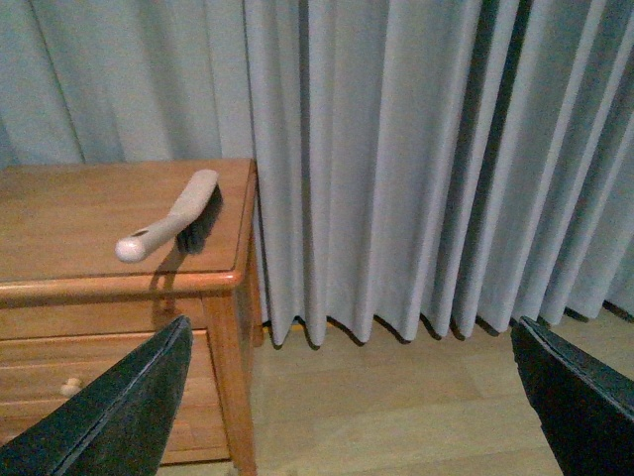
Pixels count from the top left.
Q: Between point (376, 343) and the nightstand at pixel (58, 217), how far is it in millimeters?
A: That's roughly 775 millimeters.
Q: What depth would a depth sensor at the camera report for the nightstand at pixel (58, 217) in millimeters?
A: Looks like 562 millimeters.
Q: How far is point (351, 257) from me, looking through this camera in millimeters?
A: Depth: 939 millimeters.
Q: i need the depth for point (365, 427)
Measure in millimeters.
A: 826 millimeters, roughly.
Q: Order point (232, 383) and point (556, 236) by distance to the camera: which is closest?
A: It looks like point (232, 383) is nearer.
